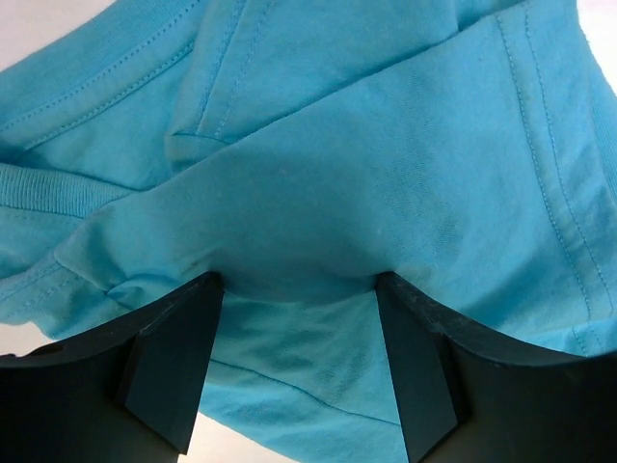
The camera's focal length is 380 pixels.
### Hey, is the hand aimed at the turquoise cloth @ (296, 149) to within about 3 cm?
no

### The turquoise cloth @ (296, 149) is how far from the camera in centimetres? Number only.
12.5

